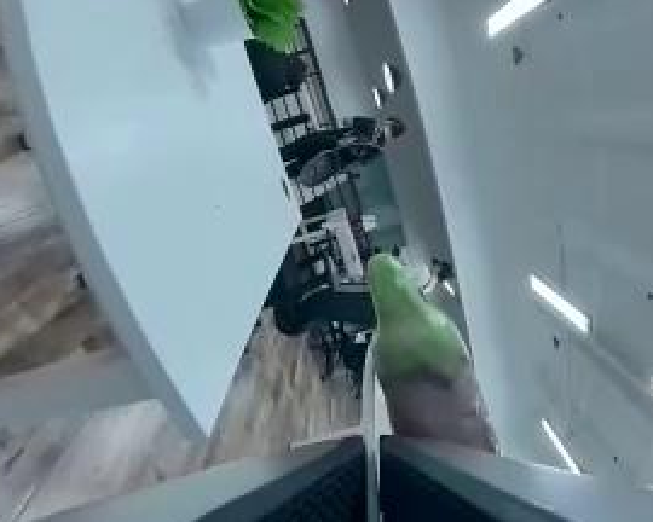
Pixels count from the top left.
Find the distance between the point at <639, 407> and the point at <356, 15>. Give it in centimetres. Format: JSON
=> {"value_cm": 619.0}
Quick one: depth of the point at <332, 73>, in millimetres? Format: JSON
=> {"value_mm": 4807}
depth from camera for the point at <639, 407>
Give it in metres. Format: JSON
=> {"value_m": 3.227}
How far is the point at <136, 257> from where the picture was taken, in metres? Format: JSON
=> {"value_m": 0.296}
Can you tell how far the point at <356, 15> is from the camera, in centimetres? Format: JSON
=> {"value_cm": 443.5}
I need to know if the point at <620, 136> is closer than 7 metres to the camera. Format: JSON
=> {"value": true}
